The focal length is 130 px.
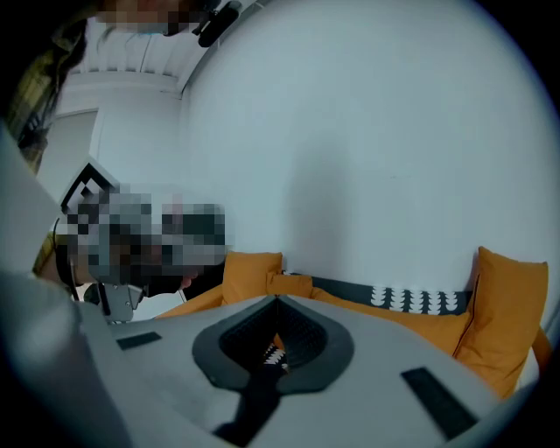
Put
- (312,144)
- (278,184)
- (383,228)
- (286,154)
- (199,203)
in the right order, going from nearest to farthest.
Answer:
(383,228), (312,144), (286,154), (278,184), (199,203)

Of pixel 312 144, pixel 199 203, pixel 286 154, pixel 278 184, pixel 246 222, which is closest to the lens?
pixel 312 144

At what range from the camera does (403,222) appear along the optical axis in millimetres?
309

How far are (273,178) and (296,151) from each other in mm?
150

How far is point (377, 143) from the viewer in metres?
0.30

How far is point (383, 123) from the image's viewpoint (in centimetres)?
27.5

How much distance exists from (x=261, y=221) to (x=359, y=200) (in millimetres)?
449

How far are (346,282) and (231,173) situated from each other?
0.81m

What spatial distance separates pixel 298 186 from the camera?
498 mm

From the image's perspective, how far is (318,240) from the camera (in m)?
0.49

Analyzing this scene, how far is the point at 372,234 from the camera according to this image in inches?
14.75

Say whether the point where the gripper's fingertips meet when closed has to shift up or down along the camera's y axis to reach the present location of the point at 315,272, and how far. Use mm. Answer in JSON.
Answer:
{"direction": "down", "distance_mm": 136}

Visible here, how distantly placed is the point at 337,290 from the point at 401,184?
16.11 inches

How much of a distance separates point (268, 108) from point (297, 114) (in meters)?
0.18

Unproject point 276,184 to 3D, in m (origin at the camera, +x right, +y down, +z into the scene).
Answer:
(-0.020, -0.190, 0.560)

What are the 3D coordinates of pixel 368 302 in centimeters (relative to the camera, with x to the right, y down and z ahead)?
(29.0, 24.5, 35.5)

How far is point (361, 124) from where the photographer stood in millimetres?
313

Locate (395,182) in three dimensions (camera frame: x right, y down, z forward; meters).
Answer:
(0.334, -0.132, 0.301)

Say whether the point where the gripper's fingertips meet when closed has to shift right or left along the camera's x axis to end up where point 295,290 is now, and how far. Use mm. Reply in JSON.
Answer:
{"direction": "right", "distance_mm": 59}

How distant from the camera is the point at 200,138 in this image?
0.92 metres

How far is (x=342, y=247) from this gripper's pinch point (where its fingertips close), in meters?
0.41

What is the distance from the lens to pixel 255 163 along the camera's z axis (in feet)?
1.98

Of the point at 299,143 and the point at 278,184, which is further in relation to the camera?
the point at 278,184

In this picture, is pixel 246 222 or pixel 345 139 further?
pixel 246 222

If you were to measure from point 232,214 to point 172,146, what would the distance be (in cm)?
125.0

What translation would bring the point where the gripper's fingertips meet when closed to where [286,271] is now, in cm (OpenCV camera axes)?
(3.6, 16.1, 52.1)

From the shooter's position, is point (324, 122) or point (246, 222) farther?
point (246, 222)
